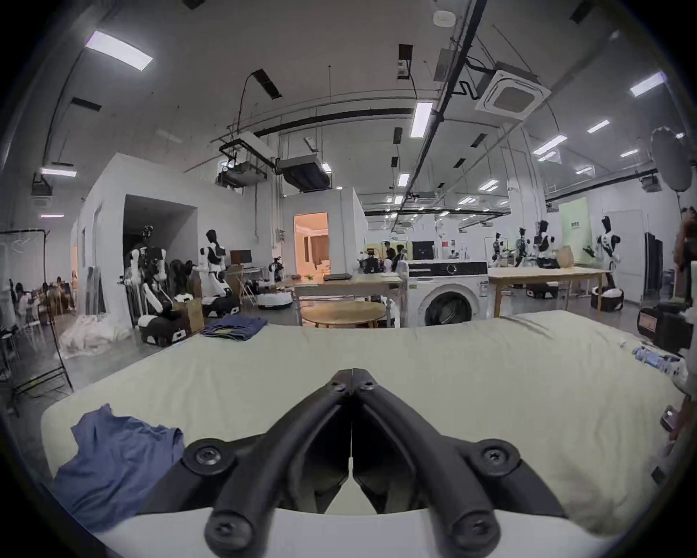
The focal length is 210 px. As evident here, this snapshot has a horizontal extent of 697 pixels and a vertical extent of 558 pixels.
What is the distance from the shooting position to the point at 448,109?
13.689ft

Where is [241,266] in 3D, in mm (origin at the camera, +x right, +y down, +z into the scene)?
(-2593, -322, 4573)

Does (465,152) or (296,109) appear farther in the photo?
(465,152)

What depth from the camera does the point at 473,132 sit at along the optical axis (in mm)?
5121

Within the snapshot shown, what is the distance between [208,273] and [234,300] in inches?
27.01

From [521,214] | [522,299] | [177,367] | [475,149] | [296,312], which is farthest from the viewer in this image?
[475,149]

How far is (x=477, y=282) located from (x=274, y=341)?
1.266 m

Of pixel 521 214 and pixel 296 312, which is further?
pixel 521 214

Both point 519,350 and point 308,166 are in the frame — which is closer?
point 519,350

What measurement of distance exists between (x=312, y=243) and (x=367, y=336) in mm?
6425

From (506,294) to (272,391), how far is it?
481.7 cm

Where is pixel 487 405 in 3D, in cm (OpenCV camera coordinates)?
(30.0, 27.1, 32.7)

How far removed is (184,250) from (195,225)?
2.239 feet

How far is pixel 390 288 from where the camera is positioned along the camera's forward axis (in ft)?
4.980

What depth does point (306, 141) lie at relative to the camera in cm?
600.5

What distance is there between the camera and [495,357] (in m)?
0.512

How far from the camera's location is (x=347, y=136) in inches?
237.62

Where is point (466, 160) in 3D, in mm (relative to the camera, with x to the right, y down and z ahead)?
(5182, -5254, 7167)

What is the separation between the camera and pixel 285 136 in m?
5.444

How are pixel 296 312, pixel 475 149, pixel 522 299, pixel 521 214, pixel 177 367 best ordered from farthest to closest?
1. pixel 475 149
2. pixel 521 214
3. pixel 522 299
4. pixel 296 312
5. pixel 177 367

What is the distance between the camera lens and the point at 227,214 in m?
4.784

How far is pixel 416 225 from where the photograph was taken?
7599 millimetres

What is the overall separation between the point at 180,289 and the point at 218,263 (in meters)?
1.229
